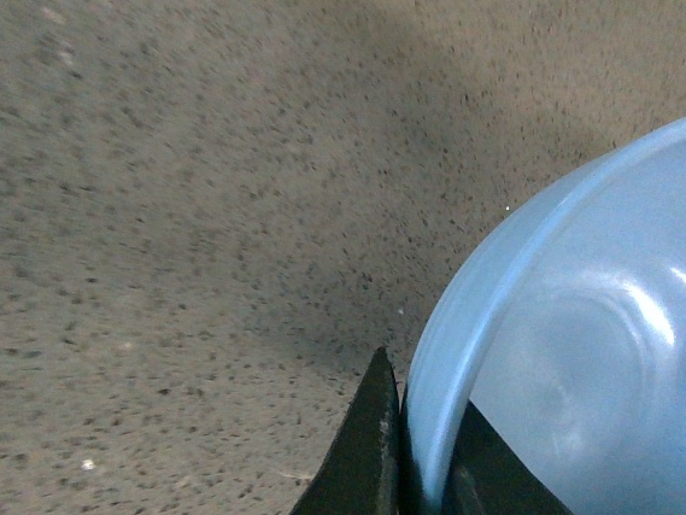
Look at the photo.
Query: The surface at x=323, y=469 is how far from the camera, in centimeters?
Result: Somewhere near 6.7 cm.
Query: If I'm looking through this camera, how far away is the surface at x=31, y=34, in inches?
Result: Close to 6.0 in.
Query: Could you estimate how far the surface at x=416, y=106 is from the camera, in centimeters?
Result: 21.0 cm.
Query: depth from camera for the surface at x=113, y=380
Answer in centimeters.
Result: I'd say 14.8 cm.
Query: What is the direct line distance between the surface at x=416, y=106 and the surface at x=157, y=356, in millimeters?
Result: The distance is about 145 mm.
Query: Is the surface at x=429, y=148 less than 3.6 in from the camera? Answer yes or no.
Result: no
